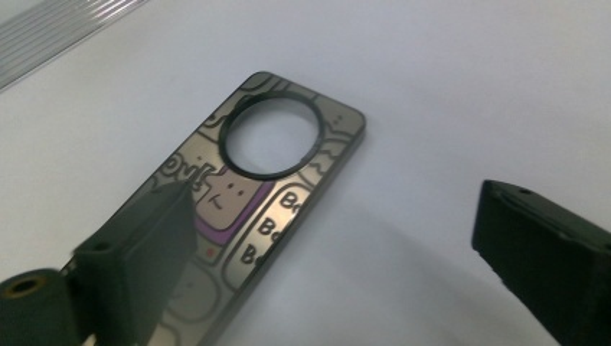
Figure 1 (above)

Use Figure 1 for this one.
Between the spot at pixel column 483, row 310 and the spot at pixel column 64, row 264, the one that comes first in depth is the spot at pixel column 483, row 310.
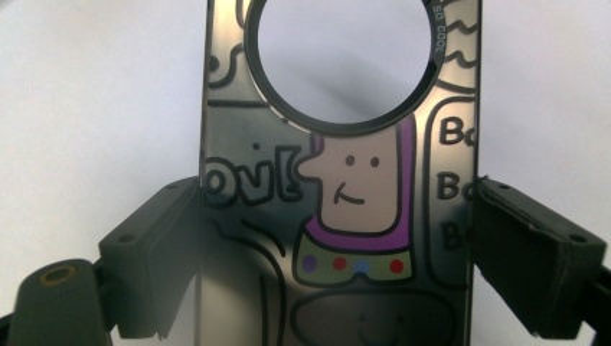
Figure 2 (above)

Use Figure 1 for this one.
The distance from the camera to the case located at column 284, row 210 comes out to 14.3 cm.
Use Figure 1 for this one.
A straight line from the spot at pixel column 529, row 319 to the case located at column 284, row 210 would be 10.3 cm long.
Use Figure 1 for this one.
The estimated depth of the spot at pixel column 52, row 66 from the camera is 24.1 cm.
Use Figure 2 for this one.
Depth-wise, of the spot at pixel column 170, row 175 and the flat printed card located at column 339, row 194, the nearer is the flat printed card located at column 339, row 194.
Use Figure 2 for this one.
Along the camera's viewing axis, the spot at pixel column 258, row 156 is 7.7 cm out.
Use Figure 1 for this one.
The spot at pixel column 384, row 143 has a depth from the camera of 16.1 cm.
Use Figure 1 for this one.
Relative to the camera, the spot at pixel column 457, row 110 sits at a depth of 16.3 cm.
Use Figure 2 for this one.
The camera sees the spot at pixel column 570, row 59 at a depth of 14.8 cm.
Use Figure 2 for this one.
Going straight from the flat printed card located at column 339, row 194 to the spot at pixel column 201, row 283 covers 4.1 cm.
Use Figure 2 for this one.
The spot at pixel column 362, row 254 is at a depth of 7.7 cm.
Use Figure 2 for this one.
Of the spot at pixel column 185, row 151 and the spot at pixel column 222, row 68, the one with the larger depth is the spot at pixel column 185, row 151.
